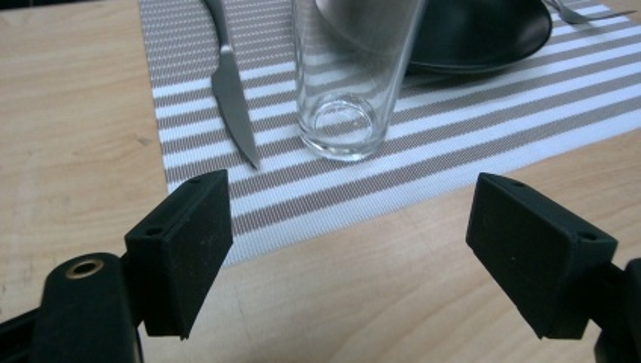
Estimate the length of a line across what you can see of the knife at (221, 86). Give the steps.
Actual size ≈ 2.1 cm
Endpoints: (211, 89), (241, 82)
Size in pixels = √((241 − 211)² + (89 − 82)²) = 31 px
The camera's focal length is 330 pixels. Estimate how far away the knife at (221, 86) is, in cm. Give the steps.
Distance = focal length × actual size ÷ size in pixels = 330 × 2.1 ÷ 31 = 22.4 cm
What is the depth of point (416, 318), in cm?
15.0
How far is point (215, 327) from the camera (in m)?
0.14
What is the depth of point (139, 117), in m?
0.22
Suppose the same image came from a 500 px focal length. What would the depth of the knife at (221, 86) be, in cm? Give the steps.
Distance = focal length × actual size ÷ size in pixels = 500 × 2.1 ÷ 31 = 33.9 cm
